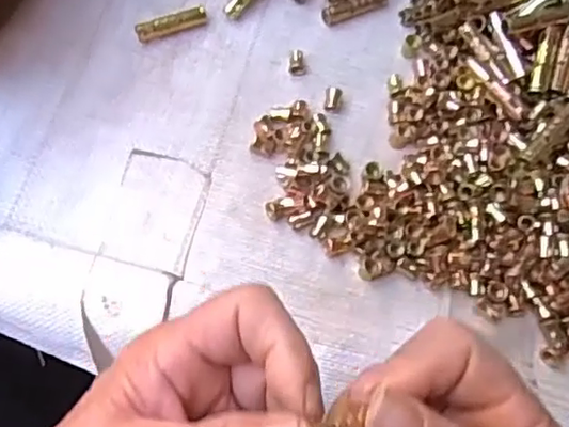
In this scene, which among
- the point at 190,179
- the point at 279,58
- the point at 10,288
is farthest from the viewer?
the point at 279,58

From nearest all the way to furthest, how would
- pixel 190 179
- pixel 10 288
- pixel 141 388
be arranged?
pixel 141 388, pixel 10 288, pixel 190 179

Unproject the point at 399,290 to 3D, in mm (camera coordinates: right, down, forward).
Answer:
(55, 37, 329)

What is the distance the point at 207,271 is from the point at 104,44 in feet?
0.456

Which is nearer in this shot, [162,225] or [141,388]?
[141,388]

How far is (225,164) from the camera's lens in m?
0.339

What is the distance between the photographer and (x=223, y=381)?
0.226 m

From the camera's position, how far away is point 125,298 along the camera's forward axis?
0.304 metres

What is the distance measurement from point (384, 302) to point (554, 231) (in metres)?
0.090

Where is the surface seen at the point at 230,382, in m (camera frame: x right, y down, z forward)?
(-0.019, 0.058, 0.228)

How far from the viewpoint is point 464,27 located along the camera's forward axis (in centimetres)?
36.9

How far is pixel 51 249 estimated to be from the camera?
1.001 ft

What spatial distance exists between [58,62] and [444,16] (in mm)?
211

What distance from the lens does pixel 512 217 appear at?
1.117 feet

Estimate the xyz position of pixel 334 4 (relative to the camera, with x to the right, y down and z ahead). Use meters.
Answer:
(0.027, -0.116, 0.373)

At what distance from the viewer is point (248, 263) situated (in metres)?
0.323

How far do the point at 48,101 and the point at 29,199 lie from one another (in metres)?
0.056

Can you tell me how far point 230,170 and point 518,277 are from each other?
149 millimetres

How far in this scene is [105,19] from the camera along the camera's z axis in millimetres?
357

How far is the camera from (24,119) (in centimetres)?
32.9

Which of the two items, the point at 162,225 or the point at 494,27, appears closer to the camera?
the point at 162,225

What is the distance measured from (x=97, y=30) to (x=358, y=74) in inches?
5.71

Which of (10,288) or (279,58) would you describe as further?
(279,58)
